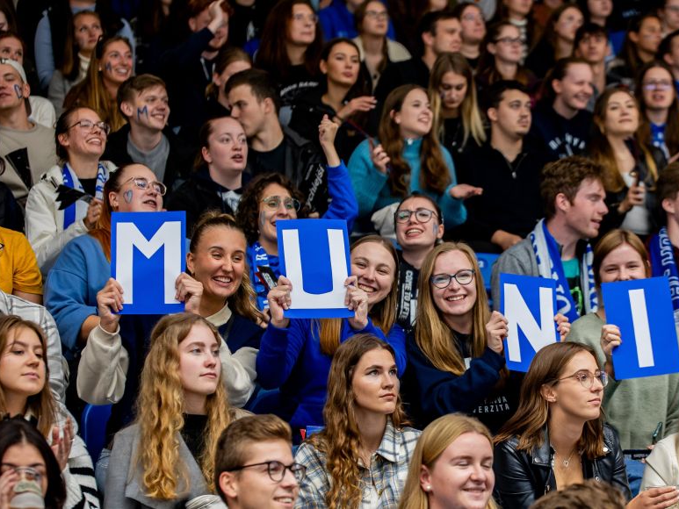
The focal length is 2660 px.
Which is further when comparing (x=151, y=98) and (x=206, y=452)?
(x=151, y=98)

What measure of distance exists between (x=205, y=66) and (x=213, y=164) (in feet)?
11.3

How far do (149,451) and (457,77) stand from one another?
26.0 feet

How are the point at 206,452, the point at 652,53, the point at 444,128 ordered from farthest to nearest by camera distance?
the point at 652,53 > the point at 444,128 > the point at 206,452

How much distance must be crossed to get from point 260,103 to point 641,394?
3756 millimetres

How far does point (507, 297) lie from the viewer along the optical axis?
1209 centimetres

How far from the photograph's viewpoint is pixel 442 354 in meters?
12.3

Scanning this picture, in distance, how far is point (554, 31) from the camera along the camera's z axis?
2135 centimetres

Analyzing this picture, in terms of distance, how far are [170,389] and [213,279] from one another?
75.6 inches

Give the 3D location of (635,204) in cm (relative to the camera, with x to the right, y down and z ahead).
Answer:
(179, -31, 1610)

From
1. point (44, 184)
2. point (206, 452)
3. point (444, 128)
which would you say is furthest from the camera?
point (444, 128)

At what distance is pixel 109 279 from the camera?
11.4m

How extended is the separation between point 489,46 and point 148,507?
10.3m

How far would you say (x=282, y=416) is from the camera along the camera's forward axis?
12.2 metres

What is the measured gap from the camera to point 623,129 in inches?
678

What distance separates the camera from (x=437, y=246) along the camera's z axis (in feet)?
42.4

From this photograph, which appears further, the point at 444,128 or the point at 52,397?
the point at 444,128

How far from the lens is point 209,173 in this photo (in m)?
14.8

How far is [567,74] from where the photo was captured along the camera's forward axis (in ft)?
60.6

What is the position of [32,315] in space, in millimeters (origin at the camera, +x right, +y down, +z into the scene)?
(-1317, 262, 11427)

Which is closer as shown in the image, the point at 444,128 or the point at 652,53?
the point at 444,128

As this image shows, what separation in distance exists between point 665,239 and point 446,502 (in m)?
6.25

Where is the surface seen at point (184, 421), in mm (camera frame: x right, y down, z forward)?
(-612, 663, 10526)
